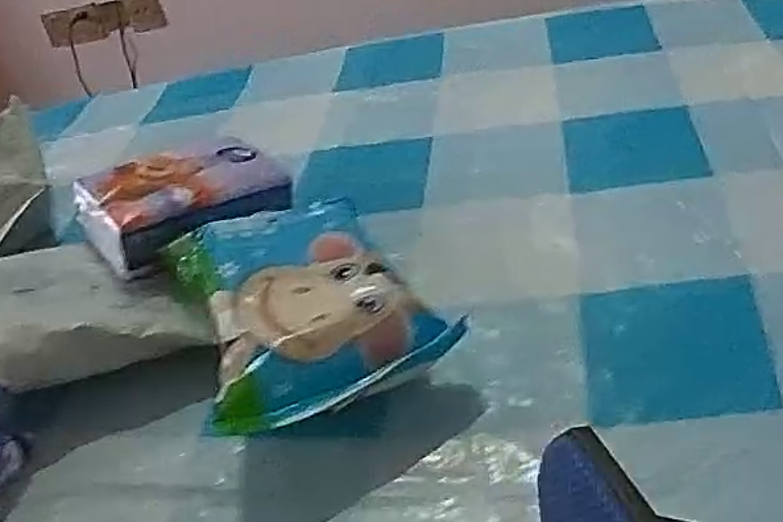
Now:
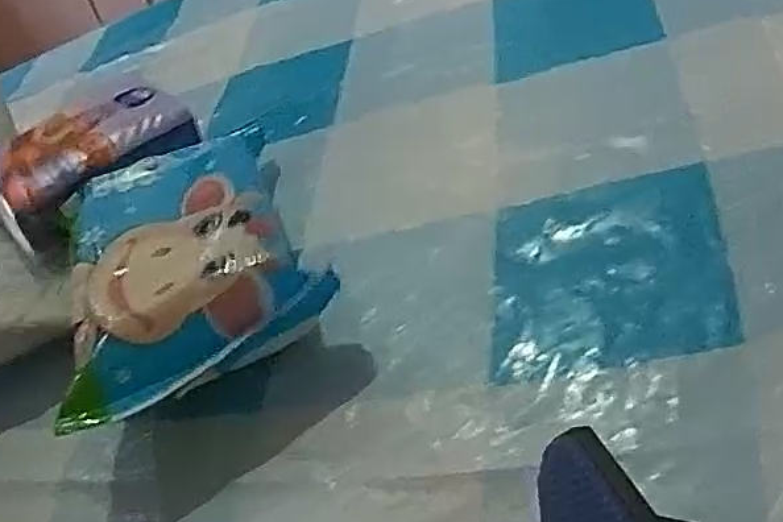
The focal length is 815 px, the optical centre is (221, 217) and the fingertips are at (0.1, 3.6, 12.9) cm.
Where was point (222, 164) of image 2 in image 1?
[341, 224]
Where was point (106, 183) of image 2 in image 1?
[226, 228]
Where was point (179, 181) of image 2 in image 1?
[302, 233]
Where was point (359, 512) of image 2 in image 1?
[482, 520]
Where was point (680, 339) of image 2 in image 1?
[734, 402]
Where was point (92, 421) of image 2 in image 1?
[246, 428]
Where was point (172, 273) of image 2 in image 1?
[321, 306]
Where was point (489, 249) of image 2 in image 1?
[575, 324]
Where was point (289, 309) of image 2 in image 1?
[425, 349]
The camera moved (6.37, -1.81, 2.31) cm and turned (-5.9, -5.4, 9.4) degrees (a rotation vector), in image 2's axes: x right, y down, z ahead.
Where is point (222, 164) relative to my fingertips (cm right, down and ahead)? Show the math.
Match in image 1: (341, 224)
Lens distortion: small
Without the rotation = (341, 224) rotated by (5.9, 5.4, -9.4) degrees = (414, 113)
Shift in x = 414 − 222 = 192 px
Pixels from centre = 414 − 221 = 193 px
Depth = (focal length × move right − pixels from centre × move ahead) / shift = (815 × 6.37 − 193 × 2.31) / 192 = (5191.55 − 445.83) / 192 = 4745.72 / 192 = 24.7 cm
Right of the camera = (x − centre x) × depth / focal length = (222 − 221) × 24.7 / 815 = 0.0 cm
Down from the camera = (y − centre y) × depth / focal length = (164 − 217) × 24.7 / 815 = -1.6 cm
From the fingertips = (right, down, depth) − fingertips = (0.0, -1.6, 24.7) − (0.1, 3.6, 12.9) = (-0.1, -5.2, 11.8) cm
Between the fingers? no
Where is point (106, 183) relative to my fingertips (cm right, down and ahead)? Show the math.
Match in image 1: (226, 228)
Lens distortion: small
Without the rotation = (226, 228) rotated by (5.9, 5.4, -9.4) degrees = (298, 137)
Shift in x = 298 − 106 = 192 px
Pixels from centre = 298 − 221 = 77 px
Depth = (focal length × move right − pixels from centre × move ahead) / shift = (815 × 6.37 − 77 × 2.31) / 192 = (5191.55 − 177.87) / 192 = 5013.68 / 192 = 26.1 cm
Right of the camera = (x − centre x) × depth / focal length = (106 − 221) × 26.1 / 815 = -3.7 cm
Down from the camera = (y − centre y) × depth / focal length = (183 − 217) × 26.1 / 815 = -1.1 cm
From the fingertips = (right, down, depth) − fingertips = (-3.7, -1.1, 26.1) − (0.1, 3.6, 12.9) = (-3.8, -4.7, 13.2) cm
Between the fingers? no
